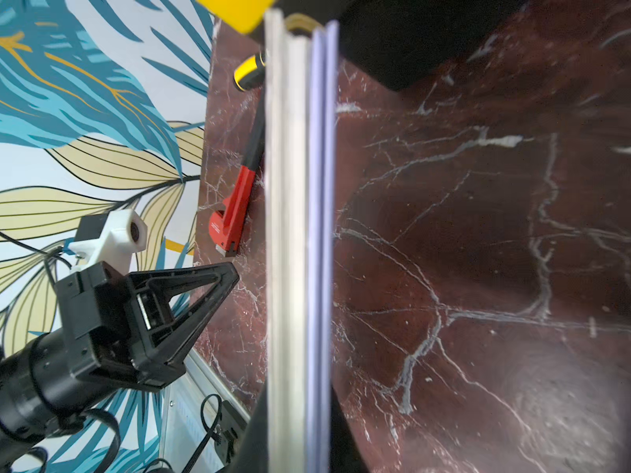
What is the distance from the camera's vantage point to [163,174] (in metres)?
0.453

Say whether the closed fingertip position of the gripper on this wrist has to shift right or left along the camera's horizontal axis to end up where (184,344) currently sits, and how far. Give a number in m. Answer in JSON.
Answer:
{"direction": "left", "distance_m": 0.089}

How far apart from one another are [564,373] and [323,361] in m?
0.165

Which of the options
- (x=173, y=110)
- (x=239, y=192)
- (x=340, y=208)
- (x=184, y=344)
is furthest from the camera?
(x=173, y=110)

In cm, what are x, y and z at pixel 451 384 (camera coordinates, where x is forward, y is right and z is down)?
(18.2, 8.8, 9.0)

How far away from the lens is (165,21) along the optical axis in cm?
41.4

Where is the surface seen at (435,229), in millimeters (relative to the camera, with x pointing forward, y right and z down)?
(190, 82, -4)

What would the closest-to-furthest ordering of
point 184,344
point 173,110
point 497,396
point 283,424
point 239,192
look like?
point 283,424 → point 497,396 → point 184,344 → point 239,192 → point 173,110

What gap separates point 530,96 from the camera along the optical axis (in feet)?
0.517

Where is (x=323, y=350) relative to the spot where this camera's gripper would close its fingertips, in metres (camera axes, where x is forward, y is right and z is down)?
(-0.045, 0.008, -0.030)

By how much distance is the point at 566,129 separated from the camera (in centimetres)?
14.8

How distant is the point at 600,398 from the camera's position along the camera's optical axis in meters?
0.140

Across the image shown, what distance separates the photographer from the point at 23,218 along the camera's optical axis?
1.091ft

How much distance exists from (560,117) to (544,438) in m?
0.159

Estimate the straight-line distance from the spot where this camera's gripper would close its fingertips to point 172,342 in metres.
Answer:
0.121

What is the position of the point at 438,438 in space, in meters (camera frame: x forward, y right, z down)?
(0.187, 0.082, 0.126)

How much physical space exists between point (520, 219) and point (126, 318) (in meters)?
0.253

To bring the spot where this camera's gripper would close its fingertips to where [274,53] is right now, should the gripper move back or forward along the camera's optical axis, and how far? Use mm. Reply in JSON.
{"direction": "back", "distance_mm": 52}

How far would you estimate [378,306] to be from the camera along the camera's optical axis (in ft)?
0.713

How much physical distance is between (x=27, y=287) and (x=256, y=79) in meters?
0.418

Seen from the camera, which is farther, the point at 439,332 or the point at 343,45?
the point at 439,332

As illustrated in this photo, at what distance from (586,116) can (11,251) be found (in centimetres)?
58.4

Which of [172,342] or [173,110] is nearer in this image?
[172,342]

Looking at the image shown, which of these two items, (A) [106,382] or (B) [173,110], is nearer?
(A) [106,382]

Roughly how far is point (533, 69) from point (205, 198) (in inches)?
16.02

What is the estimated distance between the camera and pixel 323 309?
0.161 ft

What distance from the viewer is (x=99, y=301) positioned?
0.153 meters
